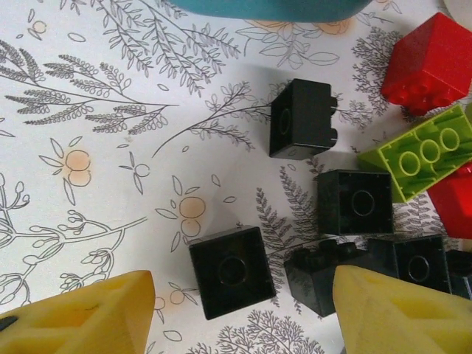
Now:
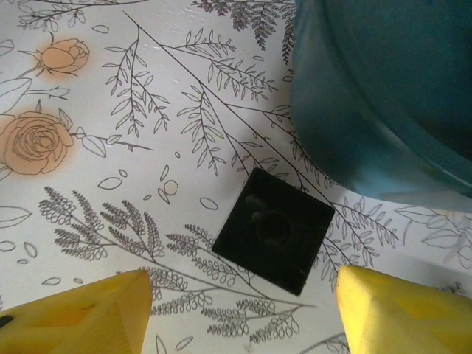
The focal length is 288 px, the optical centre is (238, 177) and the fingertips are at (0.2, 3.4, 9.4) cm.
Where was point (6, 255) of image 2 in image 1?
out of view
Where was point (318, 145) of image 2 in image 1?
out of view
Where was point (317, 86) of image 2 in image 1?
out of view
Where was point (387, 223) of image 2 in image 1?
[230, 41]
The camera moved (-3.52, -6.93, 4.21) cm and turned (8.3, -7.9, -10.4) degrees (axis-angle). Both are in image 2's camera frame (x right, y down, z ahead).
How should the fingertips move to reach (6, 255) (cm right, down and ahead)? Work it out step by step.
Same point in image 1: out of view, so can't triangulate
Estimated depth: about 10.3 cm
Right of the camera = (x - centre x) * depth / focal length = (6 - 238) * 10.3 / 288 = -8.3 cm
Down from the camera = (y - centre y) * depth / focal length = (255 - 177) * 10.3 / 288 = 2.8 cm
From the fingertips = (right, down, depth) - fingertips = (-8.3, 2.8, 10.3) - (0.2, 3.4, 9.4) = (-8.5, -0.6, 0.9) cm
Between the fingers? no
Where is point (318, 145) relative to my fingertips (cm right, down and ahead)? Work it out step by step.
Same point in image 1: out of view, so can't triangulate
Estimated depth: about 10.3 cm
Right of the camera = (x - centre x) * depth / focal length = (318 - 238) * 10.3 / 288 = 2.9 cm
Down from the camera = (y - centre y) * depth / focal length = (145 - 177) * 10.3 / 288 = -1.1 cm
From the fingertips = (right, down, depth) - fingertips = (2.9, -1.1, 10.3) - (0.2, 3.4, 9.4) = (2.7, -4.5, 0.9) cm
Between the fingers? no
